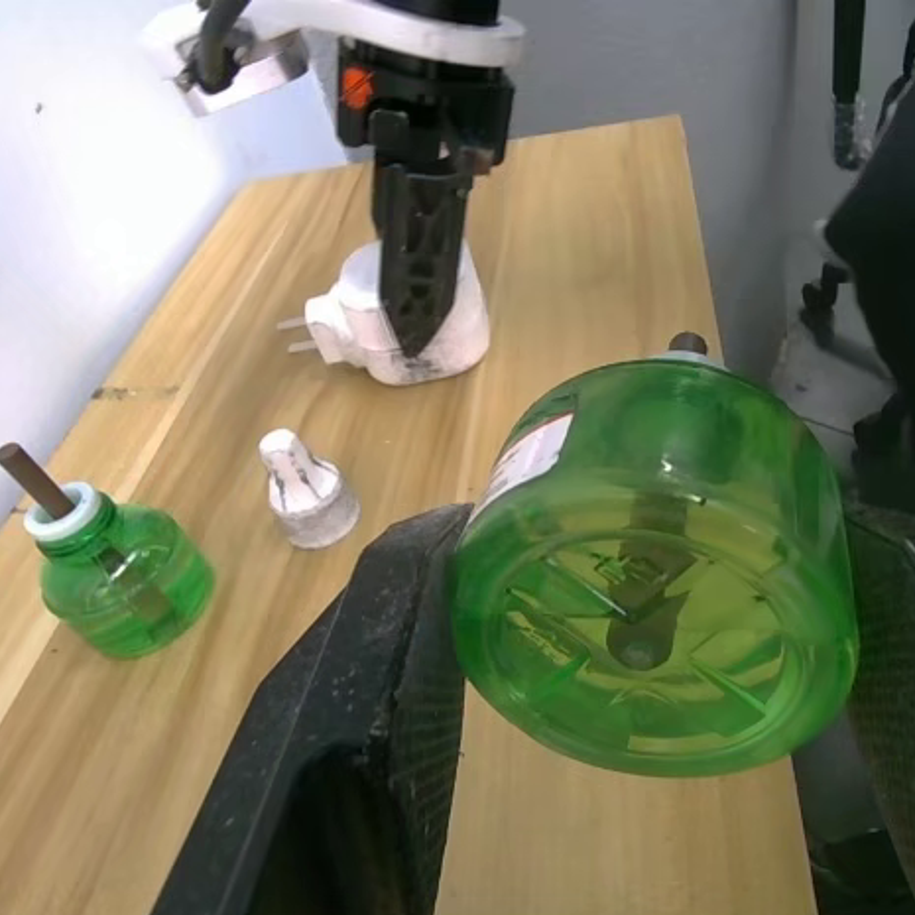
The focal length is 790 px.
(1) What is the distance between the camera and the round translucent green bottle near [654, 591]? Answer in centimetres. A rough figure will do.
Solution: About 8 centimeters from the camera.
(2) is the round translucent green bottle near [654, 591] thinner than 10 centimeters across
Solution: yes
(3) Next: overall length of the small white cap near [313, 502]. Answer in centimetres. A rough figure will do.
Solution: It comes to about 4 centimeters.
